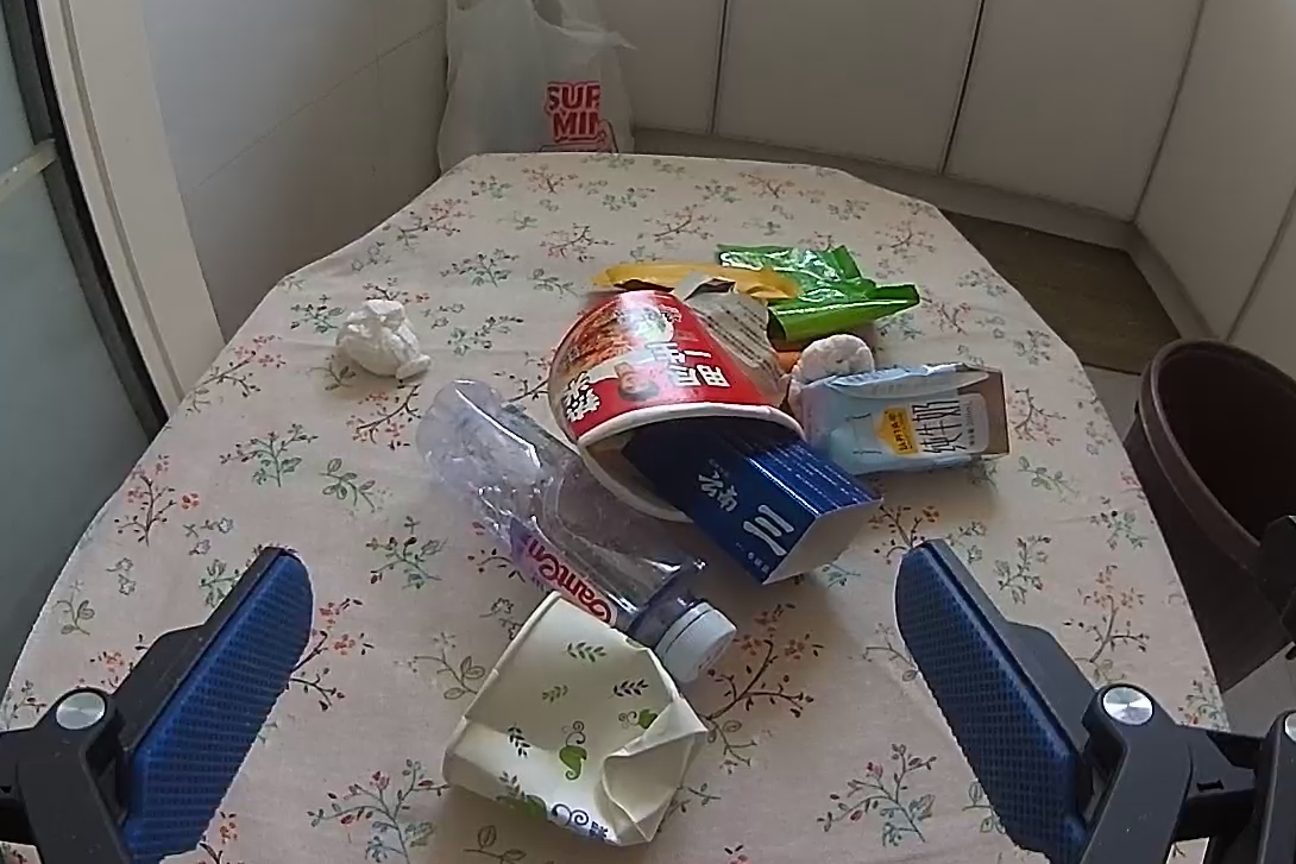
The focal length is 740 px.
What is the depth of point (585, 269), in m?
0.535
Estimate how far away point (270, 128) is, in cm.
65.2
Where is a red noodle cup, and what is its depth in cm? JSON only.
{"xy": [667, 376], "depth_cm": 31.3}
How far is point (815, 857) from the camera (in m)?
0.228
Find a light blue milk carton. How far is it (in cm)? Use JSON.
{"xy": [911, 417], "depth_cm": 37.7}
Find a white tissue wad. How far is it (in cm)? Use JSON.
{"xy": [378, 340], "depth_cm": 42.9}
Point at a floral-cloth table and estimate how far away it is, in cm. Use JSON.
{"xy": [287, 471], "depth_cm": 37.5}
